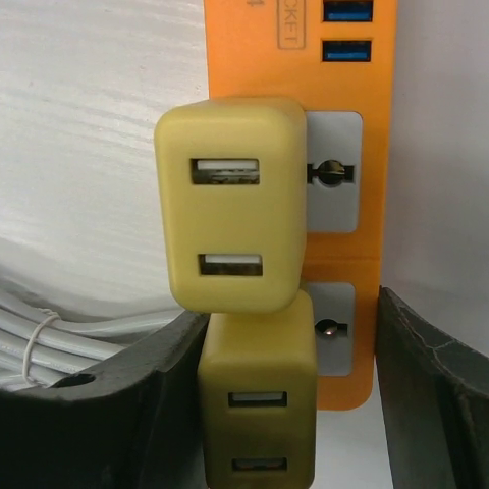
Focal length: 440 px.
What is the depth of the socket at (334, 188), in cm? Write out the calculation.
Actual size ≈ 3.3 cm
Edge pixels: (334, 111), (334, 232)
Size in the image = 232 − 111 = 121 px
Depth = focal length × actual size / size in the image = 440 × 3.3 / 121 = 12.0 cm
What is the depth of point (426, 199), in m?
0.16
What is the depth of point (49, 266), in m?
0.18
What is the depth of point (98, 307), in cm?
19.1
